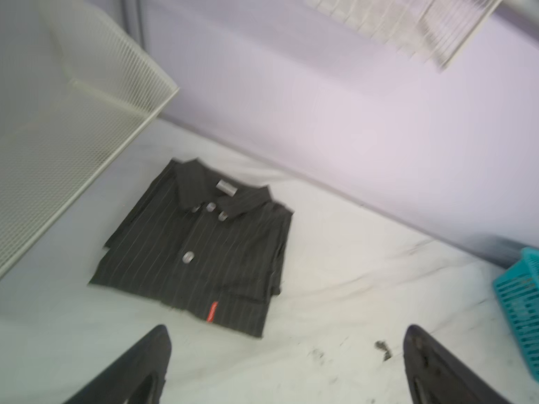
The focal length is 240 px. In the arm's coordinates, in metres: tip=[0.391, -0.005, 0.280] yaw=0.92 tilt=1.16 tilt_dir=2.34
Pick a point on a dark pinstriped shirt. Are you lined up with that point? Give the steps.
Dark pinstriped shirt: at (199, 249)
Spot straight below the gripper: (219, 385)
Error right in the image ≈ -0.055 m
Error up in the image ≈ 0.140 m
Image right, in the arm's axes = (cos(yaw), sin(yaw)) = (cos(0.92), sin(0.92)) = (0.606, 0.796)
Image up, in the arm's axes = (-sin(yaw), cos(yaw)) = (-0.796, 0.606)
Move = error right × image right + error up × image up = -0.055 × (0.606, 0.796) + 0.140 × (-0.796, 0.606) = (-0.145, 0.041) m
Target = tip + move = (0.391, -0.005) + (-0.145, 0.041) = (0.246, 0.036) m
Distance to move = √((-0.145)² + 0.041²) = 0.151 m
Lined up (within 0.02 m)? 0.151 ≥ 0.02, so no
